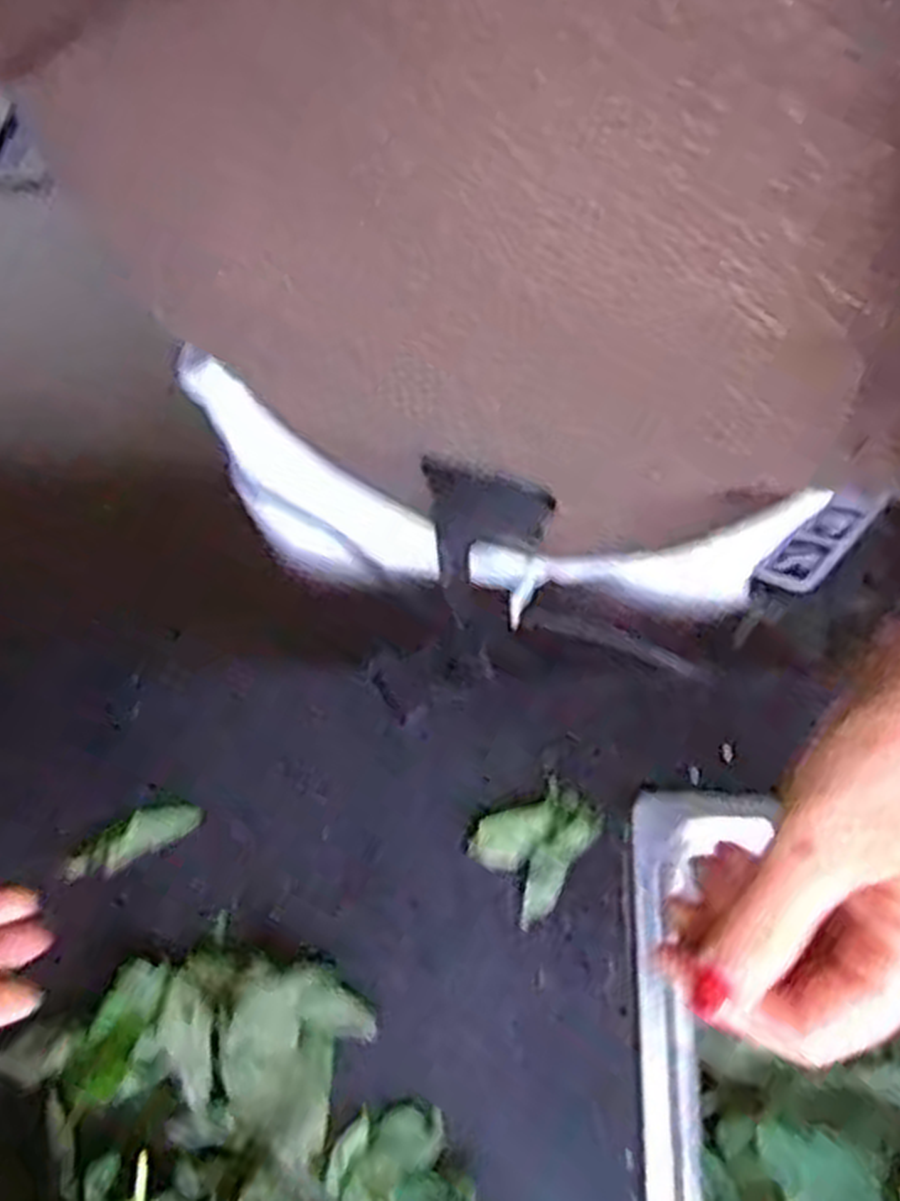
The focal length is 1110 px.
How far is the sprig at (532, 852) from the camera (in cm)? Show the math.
Edge pixels: (484, 867), (583, 797)
True span ≈ 5.8 cm
Span in the image = √((583 − 484)² + (867 − 797)²) = 121 px
Distance from the camera = focal length × true span ÷ span in the image = 1110 × 5.8 ÷ 121 = 53.2 cm
